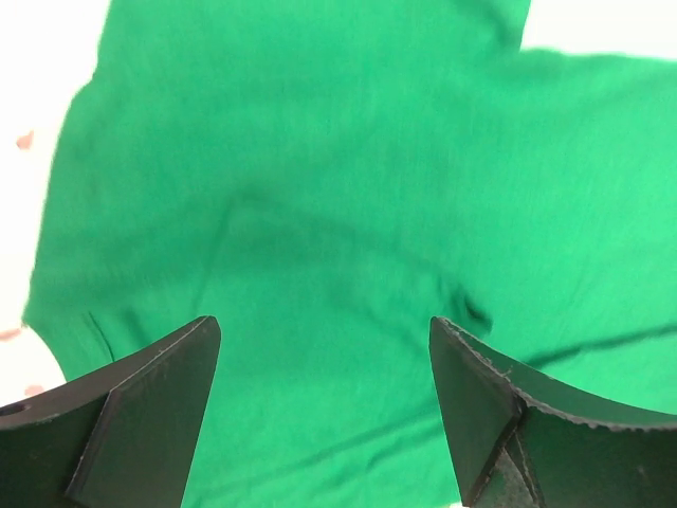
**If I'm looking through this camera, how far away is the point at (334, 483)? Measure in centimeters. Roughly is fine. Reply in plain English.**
It's roughly 28 centimetres from the lens.

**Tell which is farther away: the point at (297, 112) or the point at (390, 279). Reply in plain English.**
Farther: the point at (390, 279)

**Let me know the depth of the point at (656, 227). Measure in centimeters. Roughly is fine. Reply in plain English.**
Roughly 28 centimetres from the viewpoint.

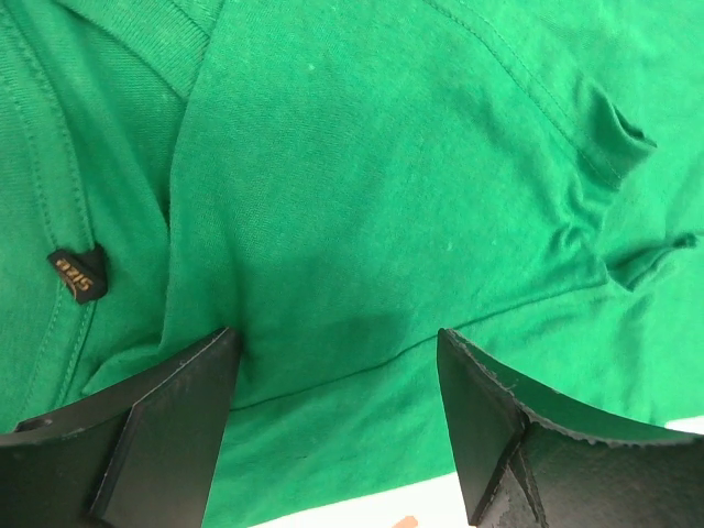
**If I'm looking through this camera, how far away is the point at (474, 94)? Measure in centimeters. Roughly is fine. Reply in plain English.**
It's roughly 15 centimetres from the lens.

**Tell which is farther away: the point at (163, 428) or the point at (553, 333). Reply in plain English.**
Farther: the point at (553, 333)

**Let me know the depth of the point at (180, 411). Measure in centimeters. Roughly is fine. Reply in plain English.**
Roughly 10 centimetres from the viewpoint.

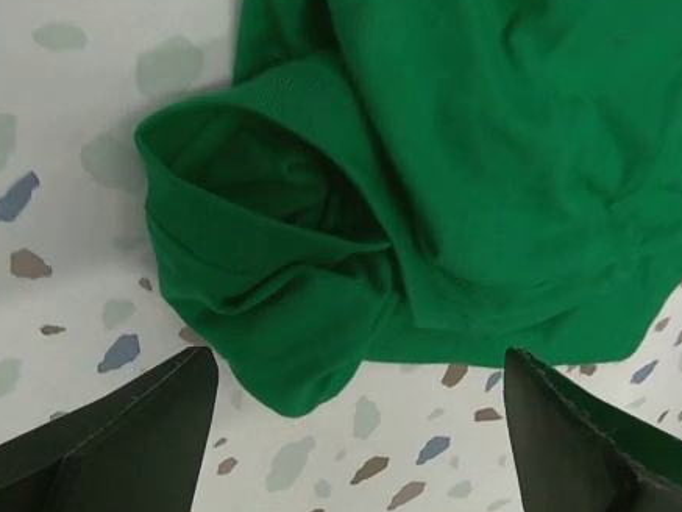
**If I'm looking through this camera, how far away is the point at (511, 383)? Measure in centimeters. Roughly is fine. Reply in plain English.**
It's roughly 14 centimetres from the lens.

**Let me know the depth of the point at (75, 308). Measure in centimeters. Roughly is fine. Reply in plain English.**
Roughly 19 centimetres from the viewpoint.

